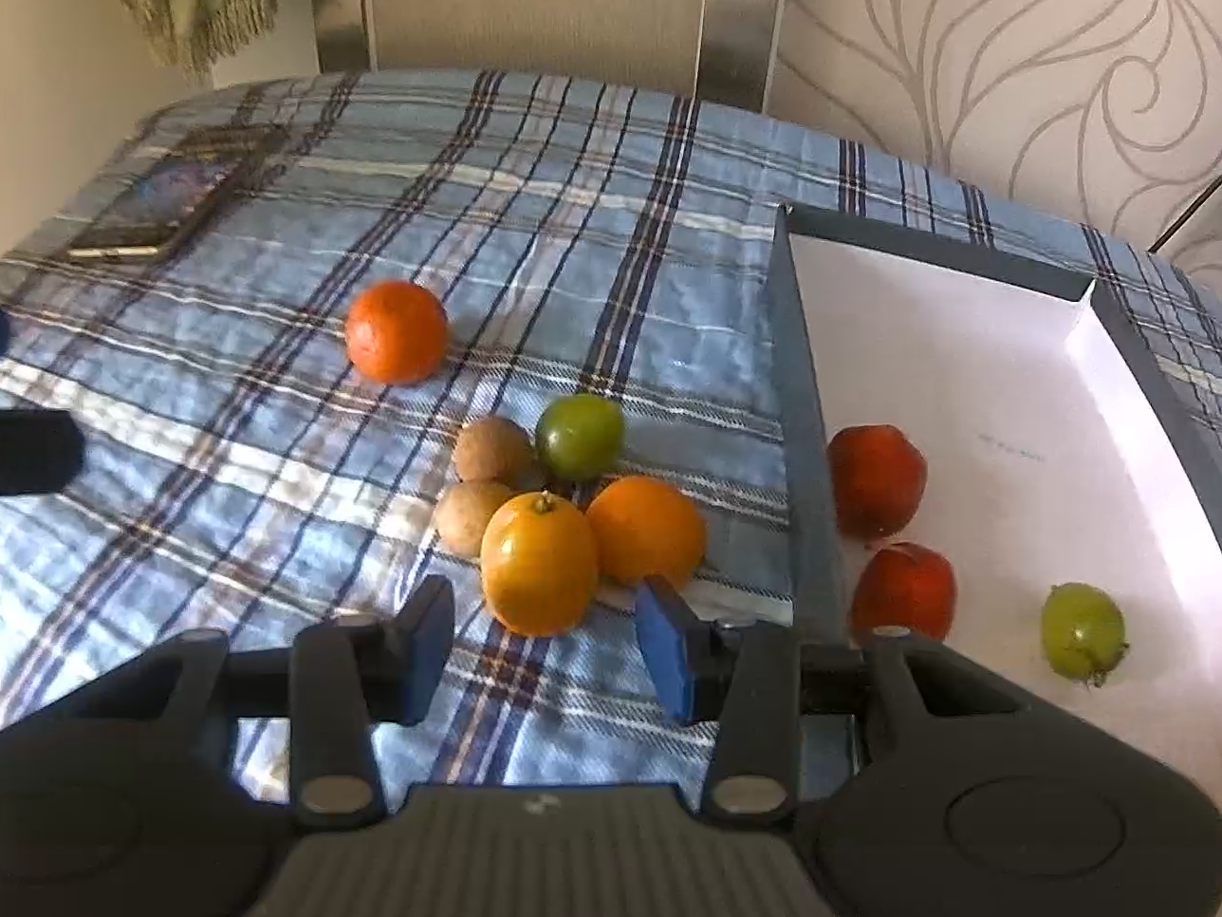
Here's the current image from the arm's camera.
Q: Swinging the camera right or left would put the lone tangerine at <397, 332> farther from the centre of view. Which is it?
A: right
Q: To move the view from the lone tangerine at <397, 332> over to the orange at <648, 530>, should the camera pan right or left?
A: right
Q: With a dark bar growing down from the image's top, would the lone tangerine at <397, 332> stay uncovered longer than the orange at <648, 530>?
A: no
